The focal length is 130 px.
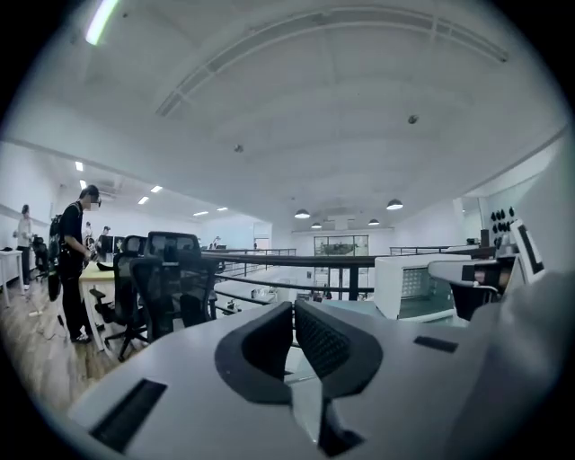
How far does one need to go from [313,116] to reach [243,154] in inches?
75.25

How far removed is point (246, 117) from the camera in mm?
2100

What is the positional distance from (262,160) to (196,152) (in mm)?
1659

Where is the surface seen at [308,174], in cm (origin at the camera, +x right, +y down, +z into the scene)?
(57.2, -181.4, 394.2)

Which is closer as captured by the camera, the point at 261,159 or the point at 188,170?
the point at 188,170

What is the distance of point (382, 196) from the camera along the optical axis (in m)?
4.547

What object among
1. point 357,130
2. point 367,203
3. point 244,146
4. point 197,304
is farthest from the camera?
point 367,203

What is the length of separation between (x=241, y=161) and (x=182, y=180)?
4.981ft

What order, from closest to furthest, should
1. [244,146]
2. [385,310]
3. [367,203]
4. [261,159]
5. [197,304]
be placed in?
[385,310] → [197,304] → [244,146] → [261,159] → [367,203]

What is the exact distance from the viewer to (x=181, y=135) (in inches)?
74.01

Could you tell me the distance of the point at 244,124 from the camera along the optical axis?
2254mm

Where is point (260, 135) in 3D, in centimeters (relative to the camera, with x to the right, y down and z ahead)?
(-65.6, -217.5, 257.0)

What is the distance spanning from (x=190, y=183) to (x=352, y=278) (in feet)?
10.793

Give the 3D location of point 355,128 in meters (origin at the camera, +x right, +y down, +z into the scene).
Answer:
(1.386, -2.250, 2.287)

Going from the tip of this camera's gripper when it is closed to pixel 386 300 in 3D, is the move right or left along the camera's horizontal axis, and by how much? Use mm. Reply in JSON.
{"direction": "right", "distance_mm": 412}

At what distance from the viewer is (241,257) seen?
1160mm

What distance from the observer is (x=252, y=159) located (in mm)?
3267

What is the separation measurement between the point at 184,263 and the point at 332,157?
3812 millimetres

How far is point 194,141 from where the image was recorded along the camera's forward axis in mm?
2137

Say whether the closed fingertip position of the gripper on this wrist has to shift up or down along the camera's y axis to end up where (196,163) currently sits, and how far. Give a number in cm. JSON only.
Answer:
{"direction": "up", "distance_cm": 154.0}

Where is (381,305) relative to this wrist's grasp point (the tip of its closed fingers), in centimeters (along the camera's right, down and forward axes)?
(42.3, 28.3, 41.7)

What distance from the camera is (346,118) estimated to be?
2096 millimetres

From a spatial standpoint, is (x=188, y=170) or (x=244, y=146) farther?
(x=244, y=146)

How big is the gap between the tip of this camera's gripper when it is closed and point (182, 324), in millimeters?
941

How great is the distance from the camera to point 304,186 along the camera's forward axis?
14.771 feet

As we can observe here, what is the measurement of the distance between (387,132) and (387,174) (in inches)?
63.83

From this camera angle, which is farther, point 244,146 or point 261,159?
point 261,159
